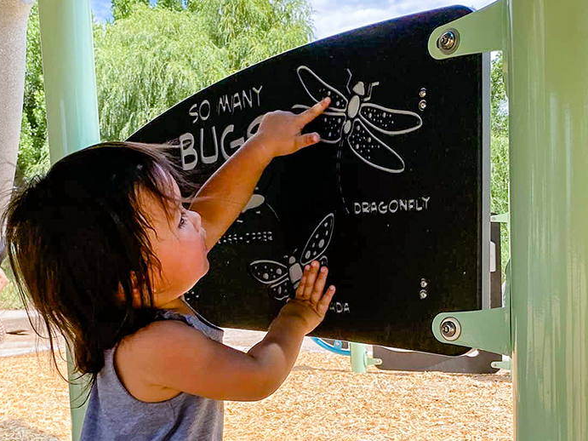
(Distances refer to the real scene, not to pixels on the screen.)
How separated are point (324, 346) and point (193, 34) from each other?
6328 mm

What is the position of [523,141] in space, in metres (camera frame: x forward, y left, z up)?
(0.55, -0.19, 0.07)

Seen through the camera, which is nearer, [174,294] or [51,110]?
[174,294]

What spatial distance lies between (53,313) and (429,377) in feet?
10.7

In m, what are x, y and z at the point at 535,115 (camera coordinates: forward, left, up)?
(0.54, -0.20, 0.09)

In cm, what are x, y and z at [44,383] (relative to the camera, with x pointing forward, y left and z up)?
(435, 166, -109)

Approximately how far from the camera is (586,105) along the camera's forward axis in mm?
523

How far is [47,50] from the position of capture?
1202 mm

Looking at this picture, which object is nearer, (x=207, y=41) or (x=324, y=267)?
(x=324, y=267)

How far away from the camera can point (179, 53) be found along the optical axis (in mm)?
8644

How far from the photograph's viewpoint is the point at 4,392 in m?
4.09

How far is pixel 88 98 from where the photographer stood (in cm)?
121

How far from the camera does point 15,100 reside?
1382 millimetres

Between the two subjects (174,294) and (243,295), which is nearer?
(174,294)

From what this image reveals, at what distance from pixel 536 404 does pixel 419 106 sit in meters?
0.37

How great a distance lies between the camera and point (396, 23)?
79 centimetres

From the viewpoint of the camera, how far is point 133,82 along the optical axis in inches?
327

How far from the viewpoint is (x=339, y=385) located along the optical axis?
372 centimetres

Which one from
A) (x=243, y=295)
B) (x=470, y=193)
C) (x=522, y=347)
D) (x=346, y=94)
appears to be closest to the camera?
(x=522, y=347)

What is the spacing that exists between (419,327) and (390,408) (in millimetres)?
2634

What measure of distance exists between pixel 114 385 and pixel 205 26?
29.8ft

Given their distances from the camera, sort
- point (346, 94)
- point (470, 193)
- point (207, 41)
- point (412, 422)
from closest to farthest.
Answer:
point (470, 193), point (346, 94), point (412, 422), point (207, 41)

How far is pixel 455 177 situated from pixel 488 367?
3.21 meters
